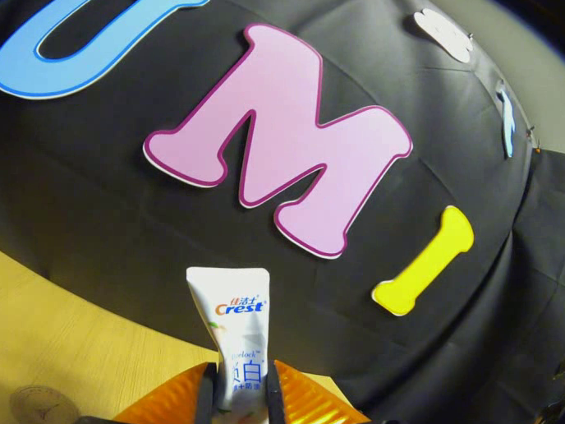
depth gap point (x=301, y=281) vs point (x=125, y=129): 16.2 cm.
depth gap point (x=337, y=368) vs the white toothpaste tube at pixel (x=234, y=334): 49.2 cm.
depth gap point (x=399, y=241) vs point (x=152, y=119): 18.8 cm.
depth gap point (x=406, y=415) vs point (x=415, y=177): 9.2 cm.
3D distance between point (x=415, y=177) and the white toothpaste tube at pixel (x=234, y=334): 46.7 cm.
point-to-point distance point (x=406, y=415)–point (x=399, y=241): 70.9 cm.
